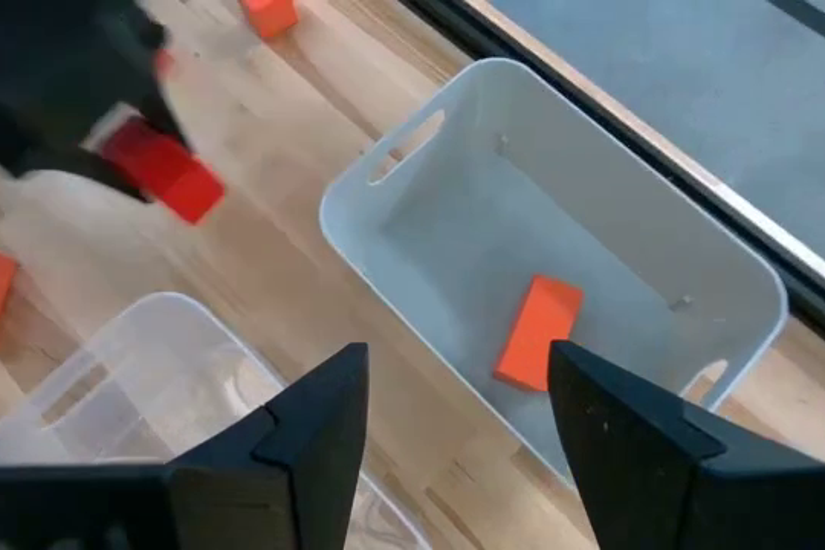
The alignment correction needed for the solid orange-red block at (165, 170) in the tool frame is 13.7 cm to the left and 1.9 cm up.
To line up with the orange block at (552, 300), the gripper must shift right.
Only counting the approach direction, the solid orange-red block at (165, 170) is forward of the fingertip plane by 15.4 cm.
Along the tool axis, the orange block at (552, 300) sits beyond the tool tip by 15.8 cm.
